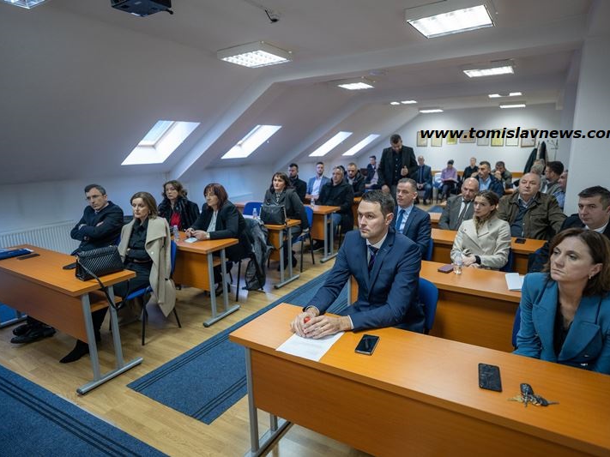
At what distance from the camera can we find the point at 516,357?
1.55m

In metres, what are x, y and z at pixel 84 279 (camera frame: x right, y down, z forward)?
(-1.59, 0.36, 2.68)

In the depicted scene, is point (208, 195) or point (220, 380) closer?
point (220, 380)

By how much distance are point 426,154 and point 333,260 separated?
8654 millimetres

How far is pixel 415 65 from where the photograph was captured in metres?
4.32

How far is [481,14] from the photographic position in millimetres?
2947

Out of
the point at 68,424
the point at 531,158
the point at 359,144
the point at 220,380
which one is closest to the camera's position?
the point at 68,424

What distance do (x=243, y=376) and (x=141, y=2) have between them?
106 inches

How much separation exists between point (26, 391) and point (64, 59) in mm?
2761

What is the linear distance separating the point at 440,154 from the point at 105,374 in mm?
12061

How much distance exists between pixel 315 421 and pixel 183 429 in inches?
40.4

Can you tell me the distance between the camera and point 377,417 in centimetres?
153

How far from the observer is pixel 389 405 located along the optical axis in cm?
148

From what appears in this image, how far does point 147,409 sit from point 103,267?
3.45 feet

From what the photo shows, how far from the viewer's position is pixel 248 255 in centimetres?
416

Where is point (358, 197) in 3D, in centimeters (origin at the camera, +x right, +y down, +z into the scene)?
(110, -64, 756)

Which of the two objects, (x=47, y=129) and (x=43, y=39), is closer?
(x=43, y=39)

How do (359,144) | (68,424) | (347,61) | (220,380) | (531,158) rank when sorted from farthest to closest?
(359,144)
(531,158)
(347,61)
(220,380)
(68,424)

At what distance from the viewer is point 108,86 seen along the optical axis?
12.9ft

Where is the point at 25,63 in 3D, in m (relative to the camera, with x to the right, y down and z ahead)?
(-2.38, -1.40, 3.18)

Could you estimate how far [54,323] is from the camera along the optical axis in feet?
9.61

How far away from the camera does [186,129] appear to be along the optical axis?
5809 mm

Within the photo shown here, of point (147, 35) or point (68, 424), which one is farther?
point (147, 35)
